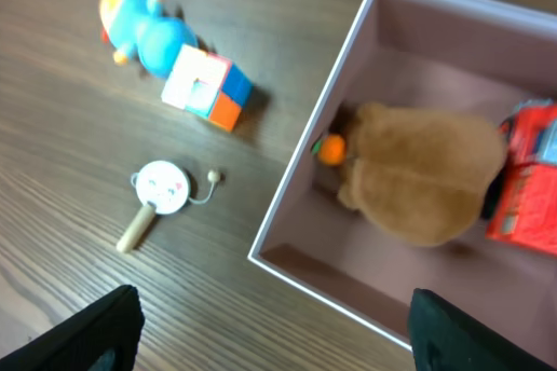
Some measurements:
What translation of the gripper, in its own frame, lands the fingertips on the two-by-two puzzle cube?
Shift 5.6 cm to the left, 1.7 cm up and 21.3 cm forward.
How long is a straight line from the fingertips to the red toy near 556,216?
About 18.7 cm from the red toy near 556,216.
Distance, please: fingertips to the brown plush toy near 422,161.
Around 14.3 cm, I'd say.
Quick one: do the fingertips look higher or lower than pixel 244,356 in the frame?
In the frame, the fingertips appear higher than pixel 244,356.
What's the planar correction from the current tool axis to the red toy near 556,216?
To line the gripper up with the red toy near 556,216 in its own frame, it should move 15.7 cm to the right and 3.0 cm down.
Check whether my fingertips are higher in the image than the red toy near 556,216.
No.
